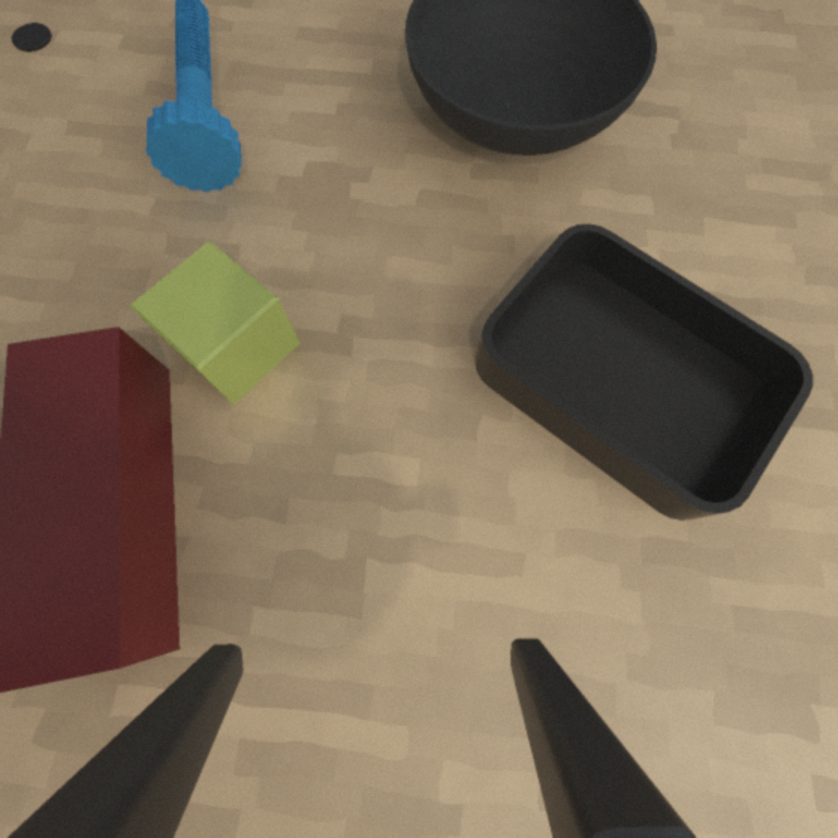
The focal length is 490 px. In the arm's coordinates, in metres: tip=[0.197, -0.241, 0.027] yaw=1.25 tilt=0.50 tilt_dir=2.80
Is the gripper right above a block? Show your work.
Block: pixel (86, 509)
Going straight down, the gripper lands at: (393, 617)
Error right in the image ≈ -0.117 m
Error up in the image ≈ 0.044 m
Image right, in the arm's axes = (cos(yaw), sin(yaw)) = (cos(1.25), sin(1.25)) = (0.315, 0.949)
Image up, in the arm's axes = (-sin(yaw), cos(yaw)) = (-0.949, 0.315)
Move = error right × image right + error up × image up = -0.117 × (0.315, 0.949) + 0.044 × (-0.949, 0.315) = (-0.079, -0.097) m
New position = tip + move = (0.197, -0.241) + (-0.079, -0.097) = (0.118, -0.338) m
Distance to move = √((-0.079)² + (-0.097)²) = 0.125 m
Lined up (within 0.02 m)? 0.125 ≥ 0.02, so no
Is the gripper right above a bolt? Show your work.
Bolt: pixel (193, 127)
Going straight down, the gripper lands at: (393, 617)
Error right in the image ≈ -0.102 m
Error up in the image ≈ 0.239 m
Image right, in the arm's axes = (cos(yaw), sin(yaw)) = (cos(1.25), sin(1.25)) = (0.315, 0.949)
Image up, in the arm's axes = (-sin(yaw), cos(yaw)) = (-0.949, 0.315)
Move = error right × image right + error up × image up = -0.102 × (0.315, 0.949) + 0.239 × (-0.949, 0.315) = (-0.259, -0.022) m
New position = tip + move = (0.197, -0.241) + (-0.259, -0.022) = (-0.062, -0.263) m
Distance to move = √((-0.259)² + (-0.022)²) = 0.260 m
Lined up (within 0.02 m)? 0.260 ≥ 0.02, so no
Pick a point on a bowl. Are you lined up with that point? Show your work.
Bowl: pixel (530, 68)
Going straight down, the gripper lands at: (393, 617)
Error right in the image ≈ 0.090 m
Error up in the image ≈ 0.334 m
Image right, in the arm's axes = (cos(yaw), sin(yaw)) = (cos(1.25), sin(1.25)) = (0.315, 0.949)
Image up, in the arm's axes = (-sin(yaw), cos(yaw)) = (-0.949, 0.315)
Move = error right × image right + error up × image up = 0.090 × (0.315, 0.949) + 0.334 × (-0.949, 0.315) = (-0.289, 0.191) m
New position = tip + move = (0.197, -0.241) + (-0.289, 0.191) = (-0.092, -0.050) m
Distance to move = √((-0.289)² + 0.191²) = 0.346 m
Lined up (within 0.02 m)? 0.346 ≥ 0.02, so no
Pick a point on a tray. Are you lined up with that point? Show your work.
Tray: pixel (644, 373)
Going straight down, the gripper lands at: (393, 617)
Error right in the image ≈ 0.132 m
Error up in the image ≈ 0.118 m
Image right, in the arm's axes = (cos(yaw), sin(yaw)) = (cos(1.25), sin(1.25)) = (0.315, 0.949)
Image up, in the arm's axes = (-sin(yaw), cos(yaw)) = (-0.949, 0.315)
Move = error right × image right + error up × image up = 0.132 × (0.315, 0.949) + 0.118 × (-0.949, 0.315) = (-0.070, 0.162) m
New position = tip + move = (0.197, -0.241) + (-0.070, 0.162) = (0.127, -0.079) m
Distance to move = √((-0.070)² + 0.162²) = 0.176 m
Lined up (within 0.02 m)? 0.176 ≥ 0.02, so no
